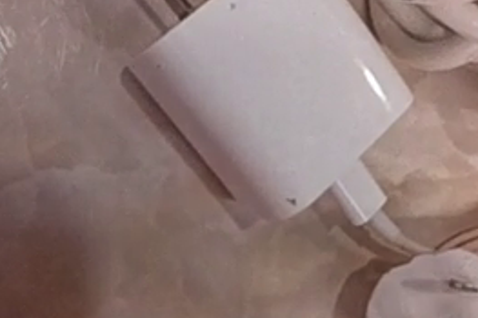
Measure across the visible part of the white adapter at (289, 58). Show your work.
Real size ~ 4.2 cm
Edge pixels: (188, 139), (352, 9)
Size in the image = sqrt((352 - 188)**2 + (139 - 9)**2) = 209 px
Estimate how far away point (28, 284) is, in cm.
13.0
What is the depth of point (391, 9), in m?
0.140
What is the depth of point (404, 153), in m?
0.159
